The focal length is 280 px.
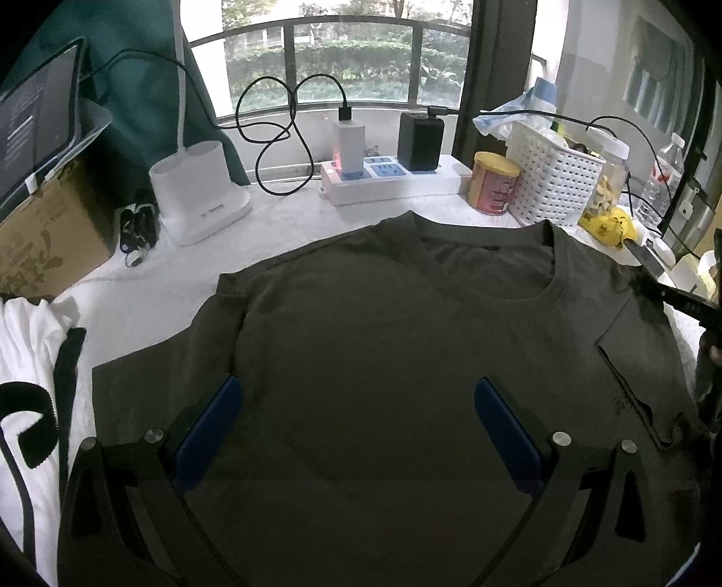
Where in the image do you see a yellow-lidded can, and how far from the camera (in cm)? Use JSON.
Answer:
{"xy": [494, 182], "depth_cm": 26.2}

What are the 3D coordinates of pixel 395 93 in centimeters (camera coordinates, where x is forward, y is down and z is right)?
(138.8, -128.6, 23.0)

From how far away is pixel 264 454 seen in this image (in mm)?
129

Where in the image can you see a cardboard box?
(40, 230)

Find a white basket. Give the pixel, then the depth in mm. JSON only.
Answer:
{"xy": [550, 180], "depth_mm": 222}

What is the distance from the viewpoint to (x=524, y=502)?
4.30 inches

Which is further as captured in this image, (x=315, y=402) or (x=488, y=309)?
(x=488, y=309)

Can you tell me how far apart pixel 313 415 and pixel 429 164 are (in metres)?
0.287

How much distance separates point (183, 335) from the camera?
172 mm

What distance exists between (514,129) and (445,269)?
207mm

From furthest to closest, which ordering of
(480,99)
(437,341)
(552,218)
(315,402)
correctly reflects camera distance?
(480,99) → (552,218) → (437,341) → (315,402)

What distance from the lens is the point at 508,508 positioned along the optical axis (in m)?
0.108

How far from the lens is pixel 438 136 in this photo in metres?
0.264

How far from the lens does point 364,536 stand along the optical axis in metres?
0.104

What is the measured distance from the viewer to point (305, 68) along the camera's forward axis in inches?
48.18

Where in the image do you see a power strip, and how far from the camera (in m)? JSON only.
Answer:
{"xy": [392, 179], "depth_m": 0.283}

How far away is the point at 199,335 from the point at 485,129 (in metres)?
0.357

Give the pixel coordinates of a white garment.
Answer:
[27, 361]

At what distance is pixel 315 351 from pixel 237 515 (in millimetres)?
115

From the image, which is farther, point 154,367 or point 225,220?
point 225,220

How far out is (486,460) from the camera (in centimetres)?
13.0

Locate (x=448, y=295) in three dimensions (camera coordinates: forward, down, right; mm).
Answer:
(207, -2, 69)

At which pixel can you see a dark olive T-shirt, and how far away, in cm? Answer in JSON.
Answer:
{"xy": [370, 342], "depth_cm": 17.9}
